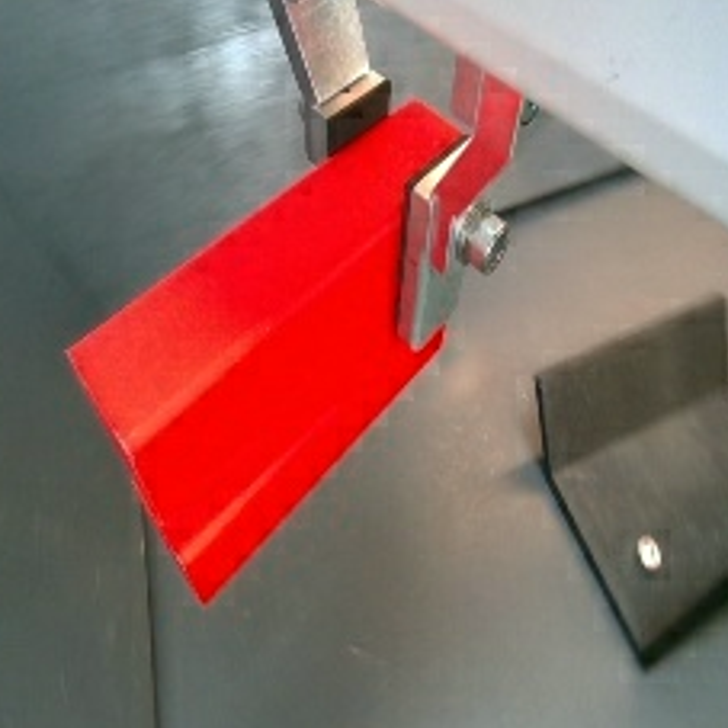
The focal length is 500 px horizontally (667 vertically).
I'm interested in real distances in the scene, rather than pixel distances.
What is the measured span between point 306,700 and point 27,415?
0.161 metres

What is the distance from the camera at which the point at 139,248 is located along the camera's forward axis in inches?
11.82

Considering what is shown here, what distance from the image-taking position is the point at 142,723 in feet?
0.660

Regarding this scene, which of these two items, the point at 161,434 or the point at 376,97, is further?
the point at 376,97

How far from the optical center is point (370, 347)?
0.466ft

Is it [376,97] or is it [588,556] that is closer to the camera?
[376,97]

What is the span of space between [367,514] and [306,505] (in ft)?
0.105

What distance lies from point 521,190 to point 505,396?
5.02 inches

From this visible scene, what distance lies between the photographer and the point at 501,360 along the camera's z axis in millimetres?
304

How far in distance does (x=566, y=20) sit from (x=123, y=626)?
23.2 centimetres

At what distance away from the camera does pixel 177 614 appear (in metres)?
0.234

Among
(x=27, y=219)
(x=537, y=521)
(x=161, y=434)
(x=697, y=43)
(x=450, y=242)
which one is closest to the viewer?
(x=697, y=43)

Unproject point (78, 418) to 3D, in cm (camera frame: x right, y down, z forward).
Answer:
(-14.4, 2.1, 24.8)

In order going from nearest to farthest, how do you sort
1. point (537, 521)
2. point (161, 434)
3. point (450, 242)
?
point (161, 434), point (450, 242), point (537, 521)

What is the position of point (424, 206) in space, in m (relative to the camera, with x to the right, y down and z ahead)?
(0.014, -0.028, 0.118)

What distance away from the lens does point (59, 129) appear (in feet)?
0.938

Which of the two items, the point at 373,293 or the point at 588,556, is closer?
the point at 373,293

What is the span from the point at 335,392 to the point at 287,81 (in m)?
0.228

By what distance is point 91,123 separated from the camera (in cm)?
29.0

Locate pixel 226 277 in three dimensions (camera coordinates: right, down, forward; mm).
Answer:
(-32, -15, 115)

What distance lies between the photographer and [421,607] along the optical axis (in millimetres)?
235

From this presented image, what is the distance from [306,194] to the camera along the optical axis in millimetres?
128

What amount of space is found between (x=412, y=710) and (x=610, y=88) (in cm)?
20.6
